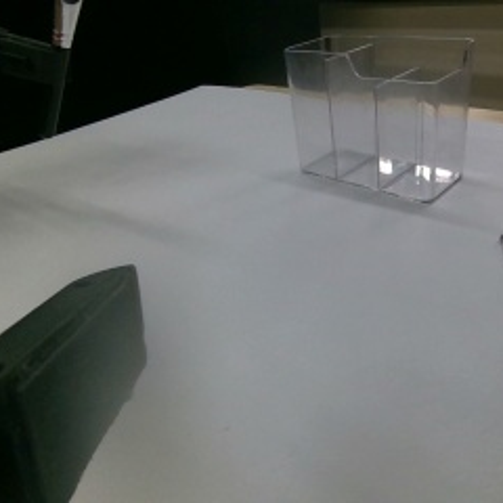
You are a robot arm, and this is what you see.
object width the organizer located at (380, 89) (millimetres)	132
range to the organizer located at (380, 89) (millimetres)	301
